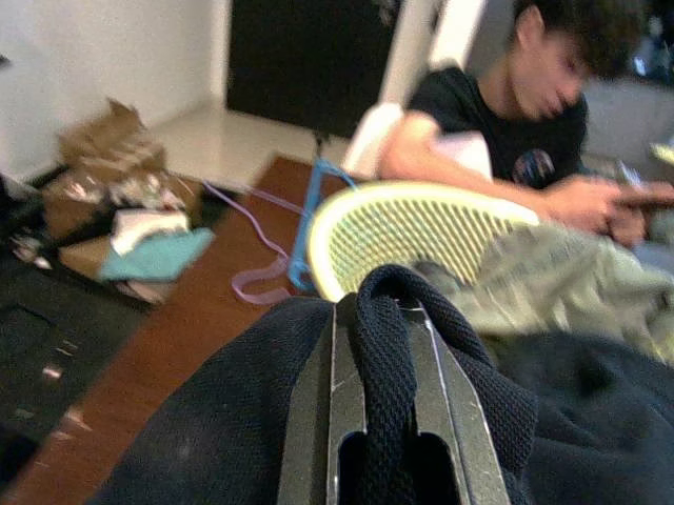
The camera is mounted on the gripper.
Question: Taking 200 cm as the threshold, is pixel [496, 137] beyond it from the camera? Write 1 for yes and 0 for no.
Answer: 0

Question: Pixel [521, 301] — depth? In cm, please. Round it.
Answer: Somewhere near 42 cm.

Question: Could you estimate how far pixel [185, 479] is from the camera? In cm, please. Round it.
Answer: 10 cm from the camera.

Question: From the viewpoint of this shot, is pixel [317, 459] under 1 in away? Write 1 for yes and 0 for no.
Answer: 0

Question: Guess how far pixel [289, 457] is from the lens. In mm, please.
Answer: Approximately 62 mm.

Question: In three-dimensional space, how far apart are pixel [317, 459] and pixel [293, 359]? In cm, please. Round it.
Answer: Somewhere around 4 cm.

